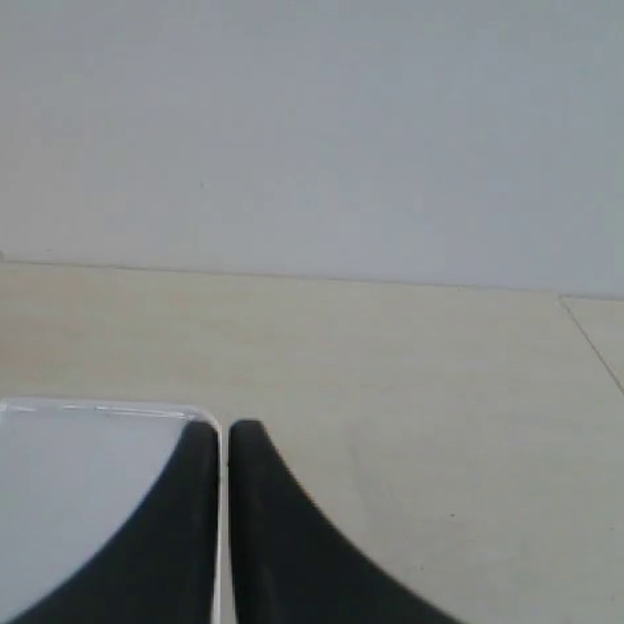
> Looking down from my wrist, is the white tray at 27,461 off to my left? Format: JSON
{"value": true}
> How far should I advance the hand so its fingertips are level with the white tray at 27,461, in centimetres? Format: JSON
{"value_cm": 30.1}
